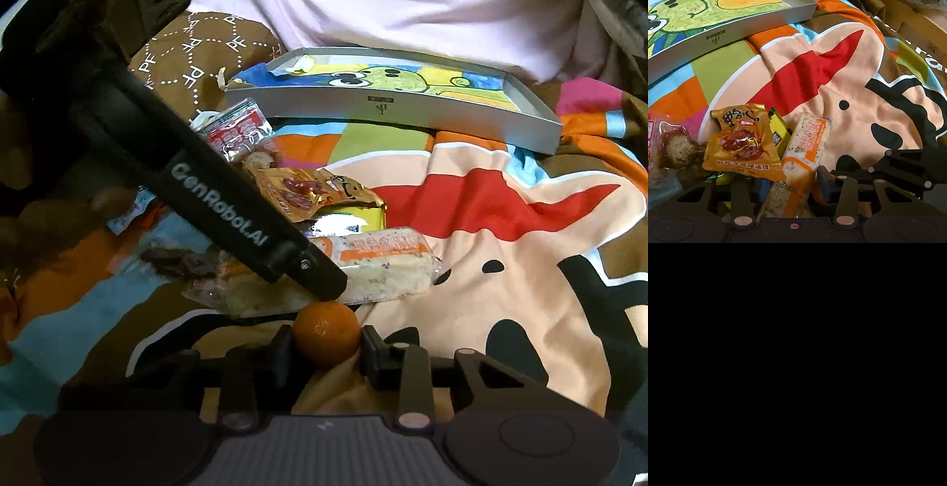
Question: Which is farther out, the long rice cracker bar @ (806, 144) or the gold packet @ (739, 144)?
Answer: the long rice cracker bar

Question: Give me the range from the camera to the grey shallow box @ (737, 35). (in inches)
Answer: approximately 7.4 inches

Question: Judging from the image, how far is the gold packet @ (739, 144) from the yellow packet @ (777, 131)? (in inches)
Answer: approximately 2.0 inches

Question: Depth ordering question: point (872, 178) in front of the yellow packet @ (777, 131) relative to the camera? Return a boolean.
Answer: true

